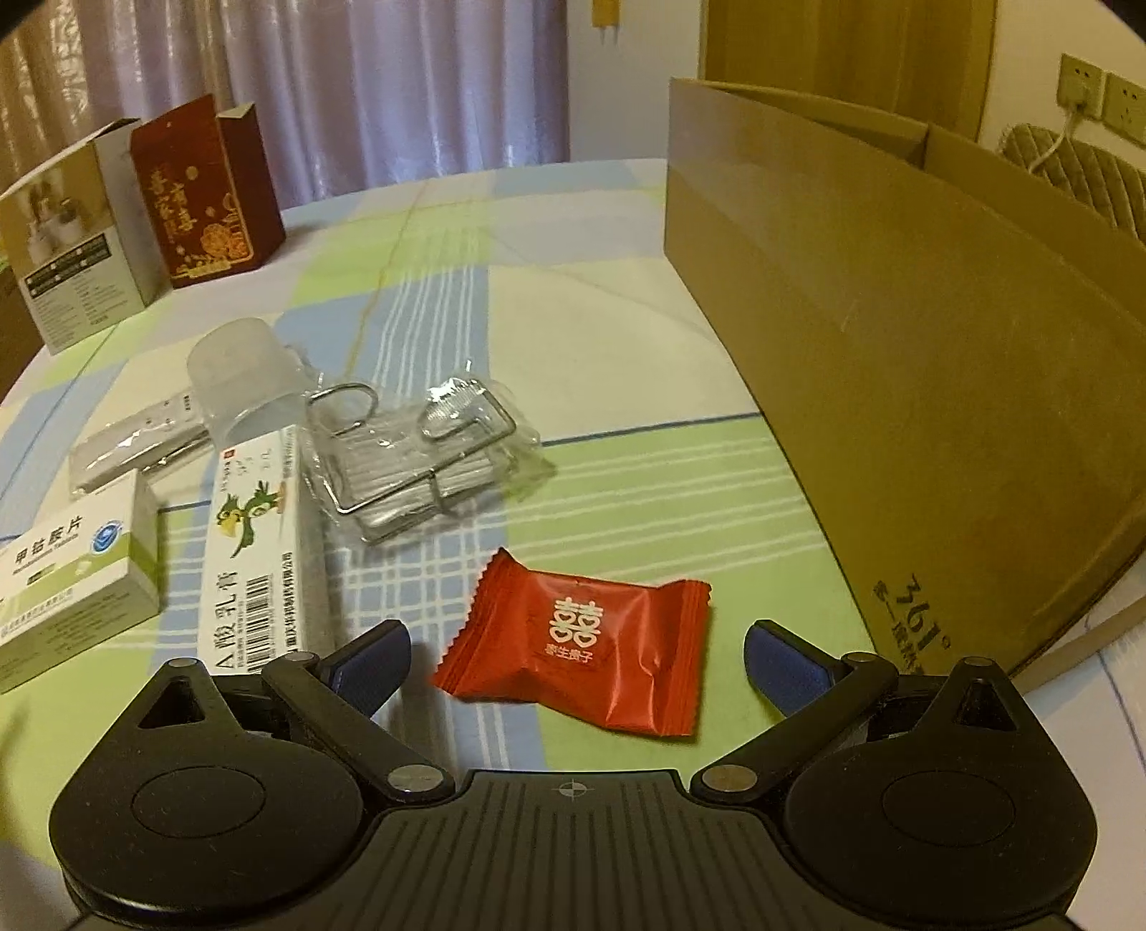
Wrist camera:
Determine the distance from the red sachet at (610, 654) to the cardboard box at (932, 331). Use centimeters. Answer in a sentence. The segment joining the red sachet at (610, 654) and the cardboard box at (932, 331) has a length of 11.8 cm.
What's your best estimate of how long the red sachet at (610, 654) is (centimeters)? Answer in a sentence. Lengthwise, the red sachet at (610, 654) comes in at around 6.6 cm.
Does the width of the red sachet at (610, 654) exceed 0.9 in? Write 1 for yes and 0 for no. 1
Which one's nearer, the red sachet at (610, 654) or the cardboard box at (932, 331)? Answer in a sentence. Comparing how far the red sachet at (610, 654) and the cardboard box at (932, 331) are from the camera, the nearer is the cardboard box.
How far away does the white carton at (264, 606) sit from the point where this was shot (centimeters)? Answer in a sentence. The distance between the lens and the white carton at (264, 606) is 13.8 cm.
